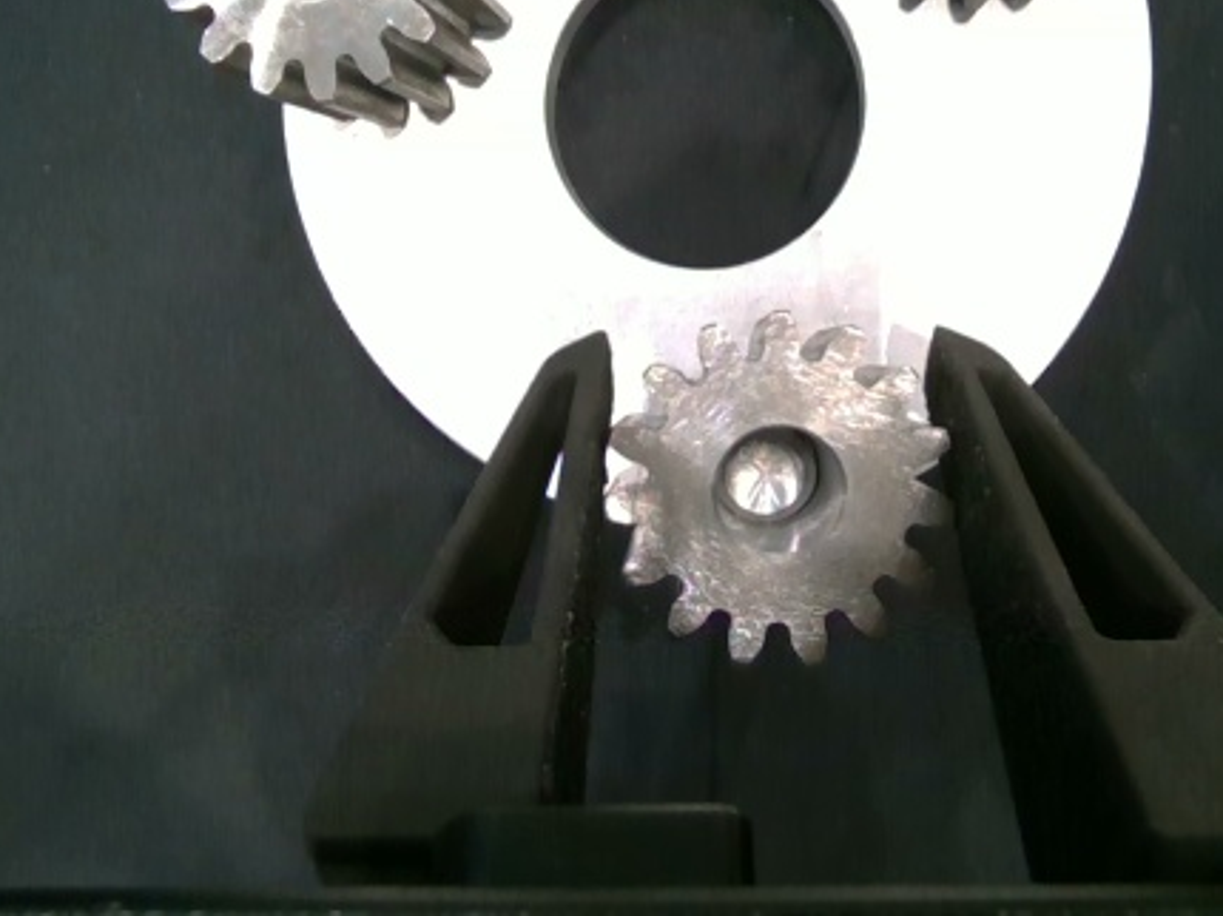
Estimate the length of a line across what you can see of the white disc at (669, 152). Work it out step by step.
Actual size: about 13.7 cm
Edge pixels: (299, 206), (1149, 83)
Apparent size = sqrt((1149 - 299)^2 + (206 - 83)^2) = 859 px
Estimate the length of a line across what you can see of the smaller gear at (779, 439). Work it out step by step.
Actual size: about 3.6 cm
Edge pixels: (779, 314), (779, 621)
Apparent size = 621 - 314 = 307 px
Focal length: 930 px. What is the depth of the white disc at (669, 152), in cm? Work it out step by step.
Depth = focal length * actual size / apparent size = 930 * 13.7 / 859 = 14.8 cm
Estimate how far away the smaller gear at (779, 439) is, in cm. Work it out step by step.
Depth = focal length * actual size / apparent size = 930 * 3.6 / 307 = 10.9 cm
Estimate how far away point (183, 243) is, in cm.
16.3
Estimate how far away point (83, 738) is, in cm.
18.2
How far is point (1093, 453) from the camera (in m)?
0.156
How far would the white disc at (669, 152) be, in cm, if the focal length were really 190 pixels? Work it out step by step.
Depth = focal length * actual size / apparent size = 190 * 13.7 / 859 = 3.0 cm
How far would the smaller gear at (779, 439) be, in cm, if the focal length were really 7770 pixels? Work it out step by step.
Depth = focal length * actual size / apparent size = 7770 * 3.6 / 307 = 91.1 cm
